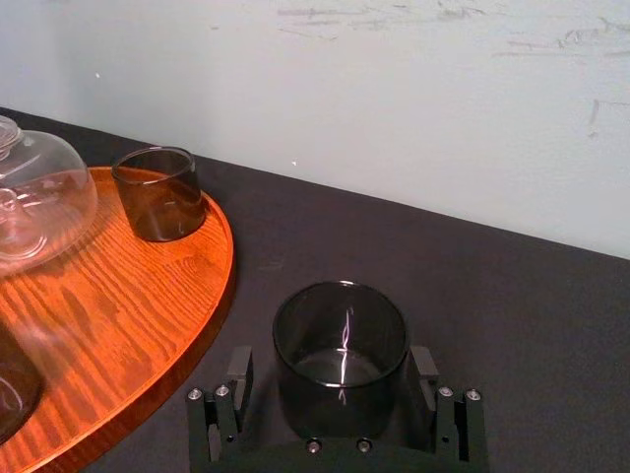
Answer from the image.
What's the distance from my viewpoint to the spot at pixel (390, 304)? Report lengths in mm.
200 millimetres

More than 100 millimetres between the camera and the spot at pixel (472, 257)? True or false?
True

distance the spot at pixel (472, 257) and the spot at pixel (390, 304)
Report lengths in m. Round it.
0.15 metres

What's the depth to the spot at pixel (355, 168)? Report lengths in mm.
396 millimetres

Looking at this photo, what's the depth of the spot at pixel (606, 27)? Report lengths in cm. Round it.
25 centimetres

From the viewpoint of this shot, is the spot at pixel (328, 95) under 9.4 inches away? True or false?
False

